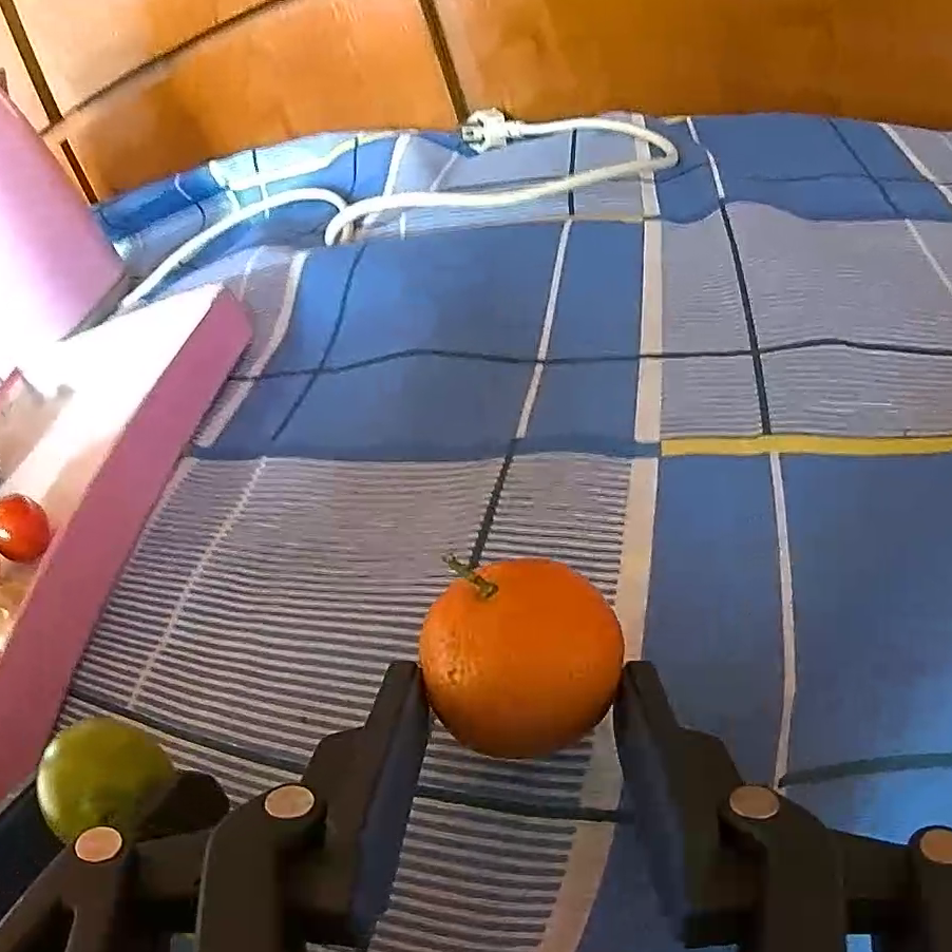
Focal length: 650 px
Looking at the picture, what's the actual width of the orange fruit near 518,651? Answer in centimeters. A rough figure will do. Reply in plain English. The real-world width of the orange fruit near 518,651 is close to 4 centimeters.
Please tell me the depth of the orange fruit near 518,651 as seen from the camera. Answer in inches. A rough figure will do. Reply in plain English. From where the picture was taken, the orange fruit near 518,651 is about 4 inches away.
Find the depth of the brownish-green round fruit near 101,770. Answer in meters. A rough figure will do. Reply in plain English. In camera coordinates, the brownish-green round fruit near 101,770 has a depth of 0.10 meters.
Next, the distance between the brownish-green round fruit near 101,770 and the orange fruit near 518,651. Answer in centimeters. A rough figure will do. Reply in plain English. Measured in 3D, the distance from the brownish-green round fruit near 101,770 to the orange fruit near 518,651 is 9 centimeters.
